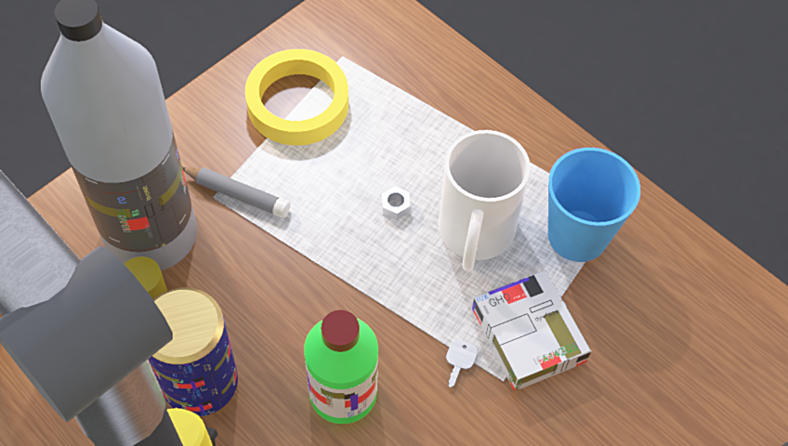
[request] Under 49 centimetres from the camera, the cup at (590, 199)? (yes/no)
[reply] no
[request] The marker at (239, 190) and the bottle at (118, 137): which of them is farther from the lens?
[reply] Farther: the marker
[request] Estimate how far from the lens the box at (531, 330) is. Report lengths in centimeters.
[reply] 97.1 centimetres or so.
